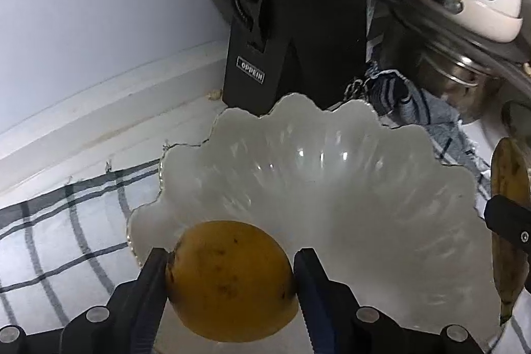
Query: For the scalloped white bowl @ (393,225), the stationary target, which direction must the yellow-green fruit @ (231,290) be moved horizontally in the image?
Result: Right
Query: Does moving the yellow-green fruit @ (231,290) to where the scalloped white bowl @ (393,225) is mean moving it farther from the camera or closer to the camera?
Result: Farther
Query: Estimate the width of the yellow-green fruit @ (231,290): is it above 8 centimetres? Write 1 for yes and 0 for no.
Result: 0
Query: Which direction, right or left, gets the black knife block @ (313,50) over to the yellow-green fruit @ (231,290)?
Result: Left
Query: To get to the yellow-green fruit @ (231,290), what vertical direction in the photo does the black knife block @ (313,50) need to move in?
Result: Down
Query: Would getting the black knife block @ (313,50) to the yellow-green fruit @ (231,290) involve moving it closer to the camera or farther from the camera?
Result: Closer
Query: To land on the black knife block @ (313,50), should the scalloped white bowl @ (393,225) move up or down on screen?
Result: Up
